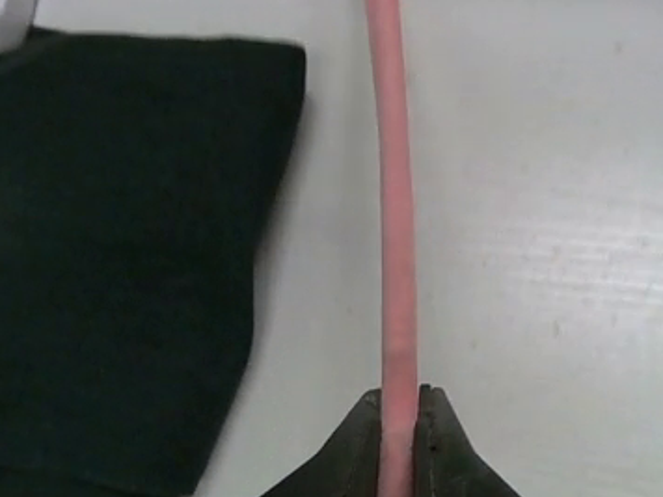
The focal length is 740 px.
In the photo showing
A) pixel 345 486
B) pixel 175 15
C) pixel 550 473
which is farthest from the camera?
pixel 175 15

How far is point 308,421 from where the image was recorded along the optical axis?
0.28 metres

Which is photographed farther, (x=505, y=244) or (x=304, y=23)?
(x=304, y=23)

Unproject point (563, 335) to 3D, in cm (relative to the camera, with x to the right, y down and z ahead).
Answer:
(8.6, 3.3, 26.6)

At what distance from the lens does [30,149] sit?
322 mm

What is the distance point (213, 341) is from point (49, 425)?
0.07 meters

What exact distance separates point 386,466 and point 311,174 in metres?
0.22

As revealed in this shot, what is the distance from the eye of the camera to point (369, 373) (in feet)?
0.92

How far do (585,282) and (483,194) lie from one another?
5.3 centimetres

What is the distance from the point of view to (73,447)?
27.7 centimetres

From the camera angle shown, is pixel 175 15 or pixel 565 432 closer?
pixel 565 432

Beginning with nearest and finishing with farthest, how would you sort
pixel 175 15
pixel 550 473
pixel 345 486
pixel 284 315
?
pixel 345 486
pixel 550 473
pixel 284 315
pixel 175 15

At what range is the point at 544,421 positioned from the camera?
258mm

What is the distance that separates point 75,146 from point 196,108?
0.171 ft

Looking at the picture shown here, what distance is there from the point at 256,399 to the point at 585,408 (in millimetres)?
125

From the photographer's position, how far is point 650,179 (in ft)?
0.90

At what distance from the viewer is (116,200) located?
1.000ft

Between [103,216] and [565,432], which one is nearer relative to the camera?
[565,432]

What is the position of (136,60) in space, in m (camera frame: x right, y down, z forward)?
(-0.079, -0.077, 0.323)

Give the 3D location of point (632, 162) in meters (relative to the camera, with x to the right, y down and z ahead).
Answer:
(0.118, -0.034, 0.279)

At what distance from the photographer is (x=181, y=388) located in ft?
0.90

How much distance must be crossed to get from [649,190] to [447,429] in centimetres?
19.5

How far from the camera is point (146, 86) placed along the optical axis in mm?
318
